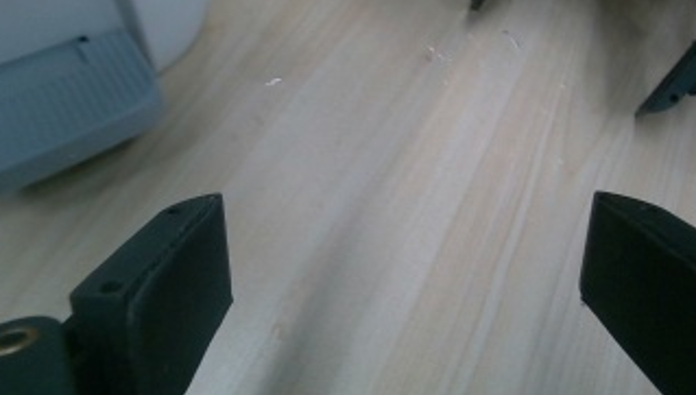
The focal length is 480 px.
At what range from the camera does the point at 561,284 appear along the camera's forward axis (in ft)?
0.586

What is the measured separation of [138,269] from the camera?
0.227 ft

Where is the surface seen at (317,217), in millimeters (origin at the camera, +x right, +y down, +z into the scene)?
(-11, 7, 180)

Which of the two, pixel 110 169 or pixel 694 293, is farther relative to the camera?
pixel 110 169

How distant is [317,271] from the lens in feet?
0.560

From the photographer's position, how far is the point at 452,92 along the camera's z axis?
213 mm

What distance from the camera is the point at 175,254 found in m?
0.075

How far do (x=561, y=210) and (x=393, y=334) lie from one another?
0.291 ft

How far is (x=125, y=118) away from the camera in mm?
154

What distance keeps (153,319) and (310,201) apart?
116 millimetres

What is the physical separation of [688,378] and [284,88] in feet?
0.565

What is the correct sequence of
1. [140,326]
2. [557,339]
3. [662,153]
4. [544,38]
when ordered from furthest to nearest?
[544,38], [662,153], [557,339], [140,326]

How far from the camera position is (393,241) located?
0.179 metres

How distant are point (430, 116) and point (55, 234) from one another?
0.495 feet

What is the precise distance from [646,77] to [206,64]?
0.702 ft

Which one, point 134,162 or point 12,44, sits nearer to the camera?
point 12,44

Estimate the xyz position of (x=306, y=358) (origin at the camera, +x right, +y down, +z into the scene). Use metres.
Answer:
(-0.014, 0.053, 0.157)

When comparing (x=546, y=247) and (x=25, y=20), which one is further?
(x=546, y=247)

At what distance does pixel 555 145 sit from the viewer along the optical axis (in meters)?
0.208

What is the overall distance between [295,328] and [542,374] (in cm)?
8.7

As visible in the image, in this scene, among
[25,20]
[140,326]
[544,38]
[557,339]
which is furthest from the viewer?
[544,38]

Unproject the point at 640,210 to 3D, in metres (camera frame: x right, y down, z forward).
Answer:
(0.054, 0.002, 0.085)

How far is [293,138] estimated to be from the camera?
0.193 meters
